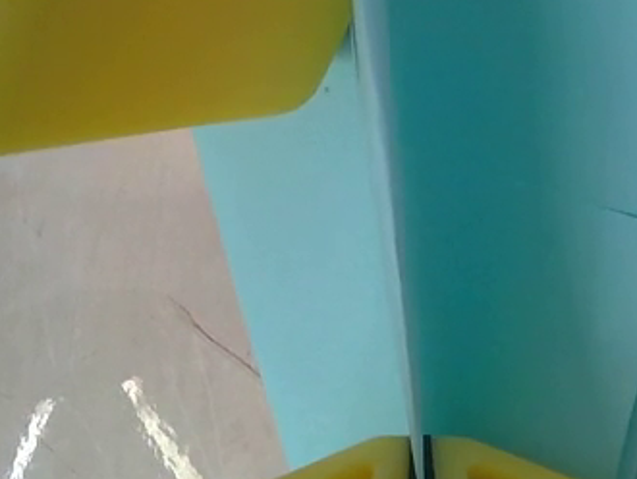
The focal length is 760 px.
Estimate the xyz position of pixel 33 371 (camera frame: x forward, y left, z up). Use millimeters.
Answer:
(159, 56, -26)

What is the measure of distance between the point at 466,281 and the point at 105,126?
0.05m

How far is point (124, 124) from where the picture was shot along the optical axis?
6.9cm

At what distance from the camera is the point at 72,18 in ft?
0.18

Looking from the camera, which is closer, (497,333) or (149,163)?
(497,333)

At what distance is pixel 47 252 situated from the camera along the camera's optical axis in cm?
15.7

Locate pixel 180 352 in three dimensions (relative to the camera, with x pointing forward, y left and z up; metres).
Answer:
(0.131, 0.022, -0.018)

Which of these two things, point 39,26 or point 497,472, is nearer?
point 39,26

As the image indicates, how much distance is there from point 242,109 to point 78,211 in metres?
0.07

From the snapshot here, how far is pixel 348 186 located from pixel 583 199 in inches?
1.39

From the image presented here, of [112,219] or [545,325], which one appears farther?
[112,219]

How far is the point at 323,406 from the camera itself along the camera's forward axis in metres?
0.11

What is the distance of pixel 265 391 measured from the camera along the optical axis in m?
0.12

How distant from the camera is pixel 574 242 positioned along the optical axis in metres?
0.08

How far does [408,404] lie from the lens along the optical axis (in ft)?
0.31

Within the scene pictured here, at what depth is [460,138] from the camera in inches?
3.66

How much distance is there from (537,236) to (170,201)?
6.9cm

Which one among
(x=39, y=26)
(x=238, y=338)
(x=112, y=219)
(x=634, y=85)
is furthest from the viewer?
(x=112, y=219)

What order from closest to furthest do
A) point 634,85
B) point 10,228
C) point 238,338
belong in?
point 634,85 → point 238,338 → point 10,228

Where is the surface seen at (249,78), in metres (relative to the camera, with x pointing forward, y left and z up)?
(0.082, 0.007, 0.017)

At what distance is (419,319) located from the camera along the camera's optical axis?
3.80 inches

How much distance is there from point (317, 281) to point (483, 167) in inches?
1.26

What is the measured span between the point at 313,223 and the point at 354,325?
1.6 centimetres
